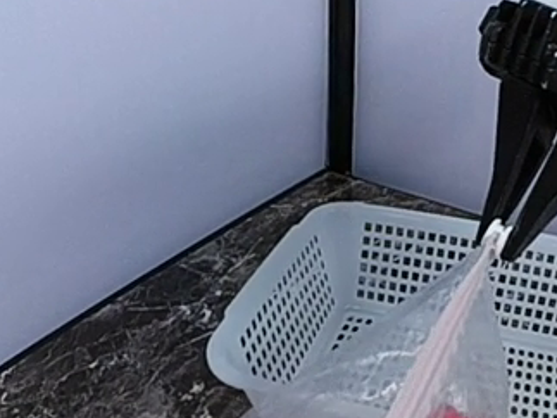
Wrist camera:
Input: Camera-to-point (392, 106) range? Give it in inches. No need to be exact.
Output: 35
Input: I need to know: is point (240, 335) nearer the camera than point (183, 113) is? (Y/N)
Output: Y.
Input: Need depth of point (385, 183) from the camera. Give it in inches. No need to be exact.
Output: 37
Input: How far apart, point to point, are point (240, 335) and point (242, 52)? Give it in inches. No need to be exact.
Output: 17
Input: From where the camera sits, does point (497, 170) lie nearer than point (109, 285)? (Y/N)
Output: Y.
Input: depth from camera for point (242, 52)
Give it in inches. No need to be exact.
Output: 29
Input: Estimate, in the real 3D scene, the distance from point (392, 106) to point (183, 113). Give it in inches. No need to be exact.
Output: 14
